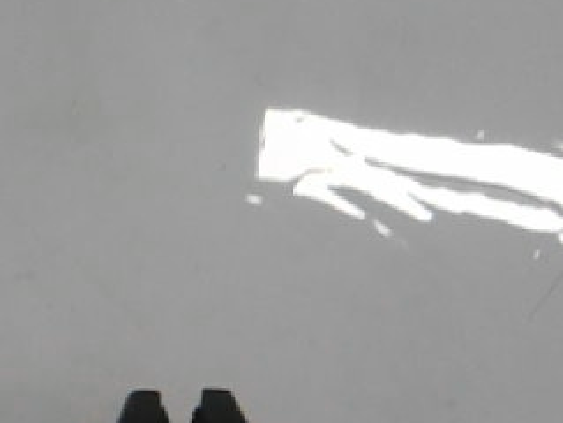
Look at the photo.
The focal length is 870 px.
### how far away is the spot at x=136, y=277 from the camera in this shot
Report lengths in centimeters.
about 20.8 cm

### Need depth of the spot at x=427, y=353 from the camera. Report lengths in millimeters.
about 213 mm

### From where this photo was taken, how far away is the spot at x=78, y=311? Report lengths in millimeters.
about 203 mm

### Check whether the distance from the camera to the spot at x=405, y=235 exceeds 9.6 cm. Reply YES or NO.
YES

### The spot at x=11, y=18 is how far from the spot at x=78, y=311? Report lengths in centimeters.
about 8.2 cm

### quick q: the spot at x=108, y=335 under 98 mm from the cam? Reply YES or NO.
NO

